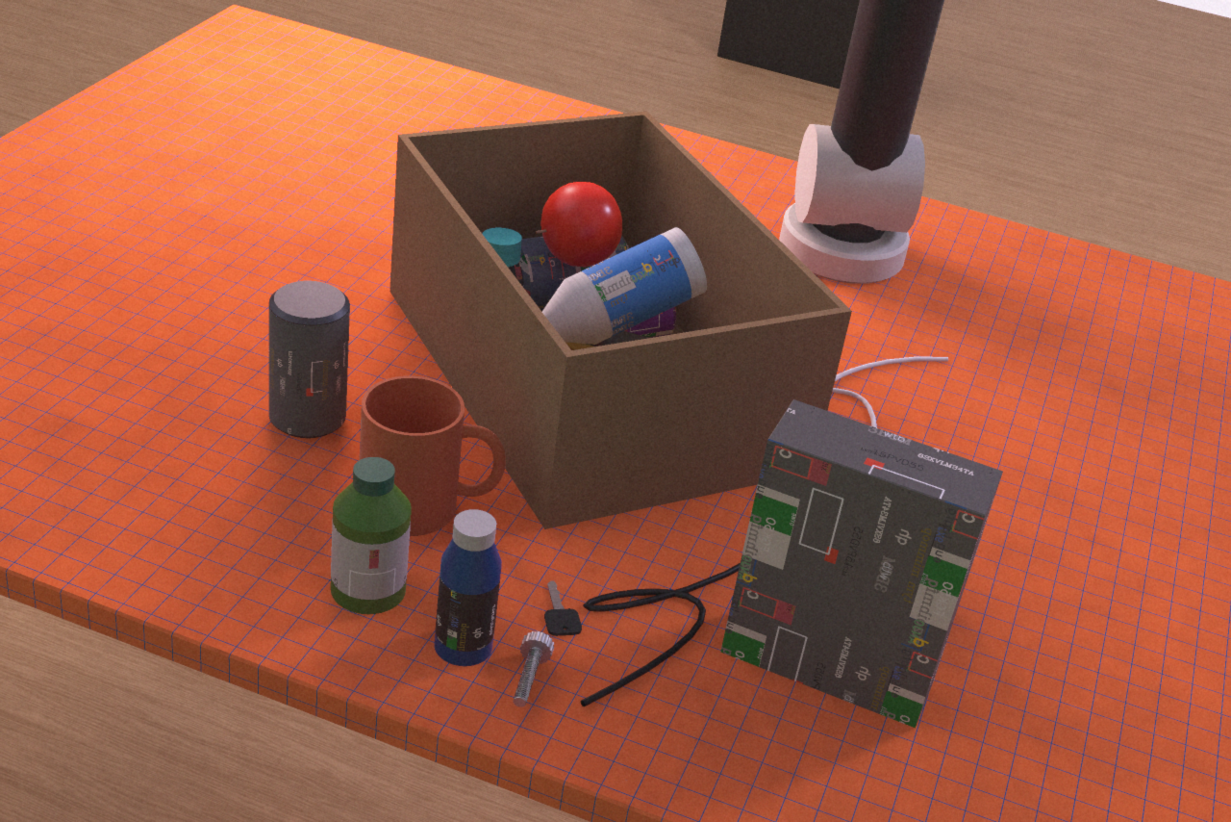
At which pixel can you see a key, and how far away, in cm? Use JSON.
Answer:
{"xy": [561, 616], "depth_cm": 123.8}

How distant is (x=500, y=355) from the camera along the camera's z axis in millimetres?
1351

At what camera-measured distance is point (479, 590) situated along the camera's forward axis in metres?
1.145

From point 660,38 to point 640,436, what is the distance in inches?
136.43

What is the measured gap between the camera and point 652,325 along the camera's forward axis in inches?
60.12

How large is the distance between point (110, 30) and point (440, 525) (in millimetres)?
3292

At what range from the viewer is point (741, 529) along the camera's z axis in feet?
4.450

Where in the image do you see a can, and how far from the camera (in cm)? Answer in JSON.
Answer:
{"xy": [308, 358], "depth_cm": 133.2}

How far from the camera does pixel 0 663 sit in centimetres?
236.7

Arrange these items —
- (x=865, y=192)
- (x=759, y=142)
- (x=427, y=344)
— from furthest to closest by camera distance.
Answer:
(x=759, y=142), (x=865, y=192), (x=427, y=344)

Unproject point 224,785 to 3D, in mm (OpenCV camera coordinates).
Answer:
(-540, 517, 2235)

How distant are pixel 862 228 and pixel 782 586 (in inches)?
25.19

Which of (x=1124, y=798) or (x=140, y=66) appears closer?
(x=1124, y=798)

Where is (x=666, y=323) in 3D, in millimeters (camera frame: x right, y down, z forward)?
(49, -82, 1534)

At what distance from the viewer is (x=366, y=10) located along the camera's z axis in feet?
14.792

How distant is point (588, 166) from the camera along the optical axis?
1.602 m

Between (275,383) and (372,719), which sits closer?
(372,719)

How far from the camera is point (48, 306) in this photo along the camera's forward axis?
1.497 metres

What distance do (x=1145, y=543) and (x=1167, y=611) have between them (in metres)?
0.089
